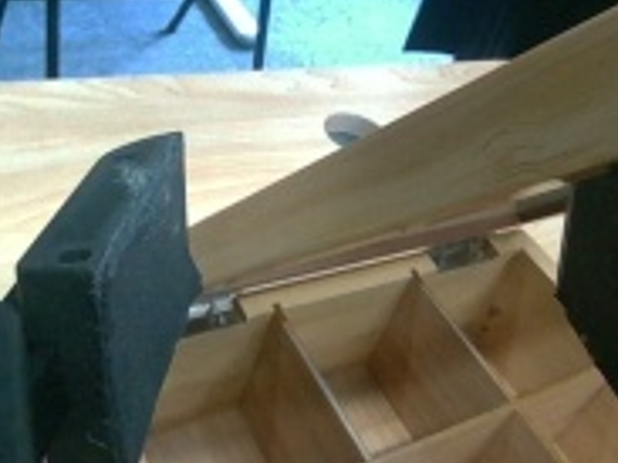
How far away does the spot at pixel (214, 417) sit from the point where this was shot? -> The camera is 31.8 centimeters from the spot at pixel (214, 417).
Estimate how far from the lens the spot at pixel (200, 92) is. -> That's 50.4 centimeters.
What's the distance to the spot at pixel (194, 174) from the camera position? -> 44.1 centimeters from the camera.
